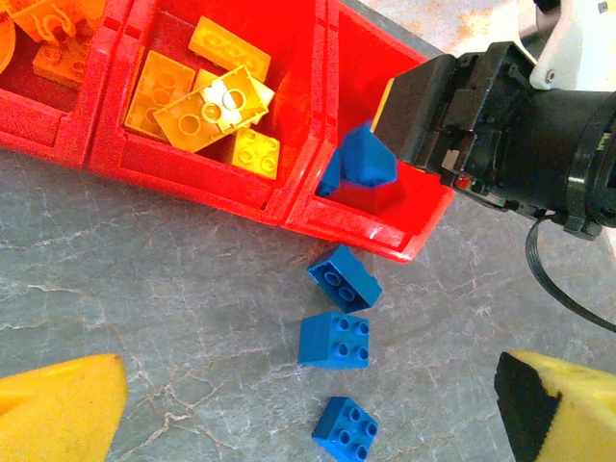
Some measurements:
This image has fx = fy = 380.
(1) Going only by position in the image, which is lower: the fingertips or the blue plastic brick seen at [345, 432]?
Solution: The blue plastic brick seen at [345, 432]
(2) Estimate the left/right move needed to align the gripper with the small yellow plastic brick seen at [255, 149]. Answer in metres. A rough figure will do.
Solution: Left: 0.04 m
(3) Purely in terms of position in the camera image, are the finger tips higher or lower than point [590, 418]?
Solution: Higher
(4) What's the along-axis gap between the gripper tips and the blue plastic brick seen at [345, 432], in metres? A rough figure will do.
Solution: 0.09 m
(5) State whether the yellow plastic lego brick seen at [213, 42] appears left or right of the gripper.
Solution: Left
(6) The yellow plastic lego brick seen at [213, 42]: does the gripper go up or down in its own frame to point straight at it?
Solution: Up
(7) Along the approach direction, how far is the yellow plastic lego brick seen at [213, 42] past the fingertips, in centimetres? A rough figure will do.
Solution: 27 cm
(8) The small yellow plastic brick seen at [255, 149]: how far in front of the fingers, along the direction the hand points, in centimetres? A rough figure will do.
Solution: 18 cm
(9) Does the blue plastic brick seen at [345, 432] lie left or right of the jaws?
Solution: Right
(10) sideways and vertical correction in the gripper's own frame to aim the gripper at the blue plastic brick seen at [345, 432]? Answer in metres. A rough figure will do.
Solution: Right: 0.02 m, down: 0.15 m
